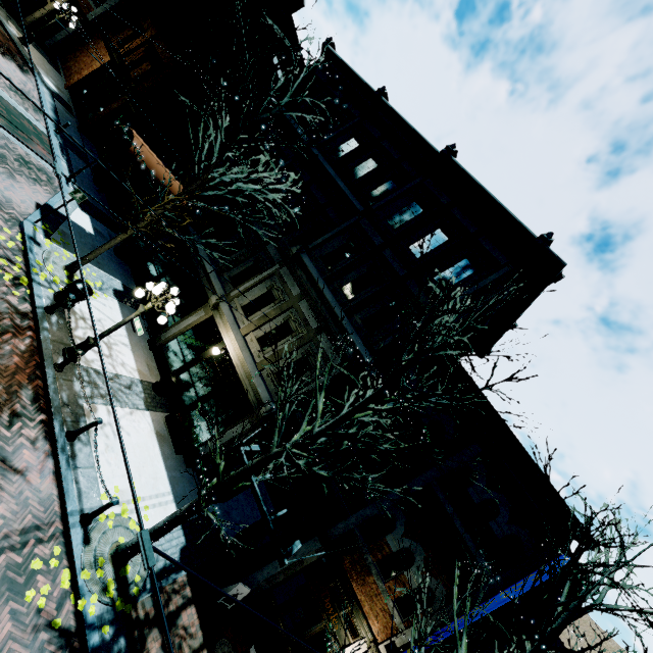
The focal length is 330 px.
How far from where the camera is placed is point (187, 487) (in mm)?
10852

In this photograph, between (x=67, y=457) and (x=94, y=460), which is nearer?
(x=67, y=457)

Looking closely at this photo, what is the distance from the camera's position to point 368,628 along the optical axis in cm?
894

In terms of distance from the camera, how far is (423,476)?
9883mm

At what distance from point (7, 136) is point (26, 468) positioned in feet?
44.3

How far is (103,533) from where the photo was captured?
293 inches

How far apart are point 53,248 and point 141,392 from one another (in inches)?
231

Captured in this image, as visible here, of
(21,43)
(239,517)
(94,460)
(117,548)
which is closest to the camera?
(117,548)

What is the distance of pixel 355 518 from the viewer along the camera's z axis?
9922 millimetres

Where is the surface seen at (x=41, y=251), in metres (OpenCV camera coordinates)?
(-9.36, -2.46, 10.71)

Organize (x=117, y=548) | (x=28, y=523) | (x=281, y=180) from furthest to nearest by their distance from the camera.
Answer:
(x=281, y=180) → (x=117, y=548) → (x=28, y=523)

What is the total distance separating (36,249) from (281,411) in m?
9.90

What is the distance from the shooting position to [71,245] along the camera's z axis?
12430 millimetres

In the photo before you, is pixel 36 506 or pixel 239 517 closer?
pixel 36 506

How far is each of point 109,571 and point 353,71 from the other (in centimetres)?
2038

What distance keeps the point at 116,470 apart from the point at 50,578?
2681 mm

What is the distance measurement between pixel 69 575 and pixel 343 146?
56.0ft

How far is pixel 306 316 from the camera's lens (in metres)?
12.3

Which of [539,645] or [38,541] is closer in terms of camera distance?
[539,645]

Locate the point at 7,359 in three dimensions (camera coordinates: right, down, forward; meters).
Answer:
(-7.63, 0.79, 7.81)

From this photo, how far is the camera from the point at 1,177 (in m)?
11.2

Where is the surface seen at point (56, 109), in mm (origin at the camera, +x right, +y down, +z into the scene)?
(-14943, -12005, 18078)

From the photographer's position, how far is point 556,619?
18.6 ft
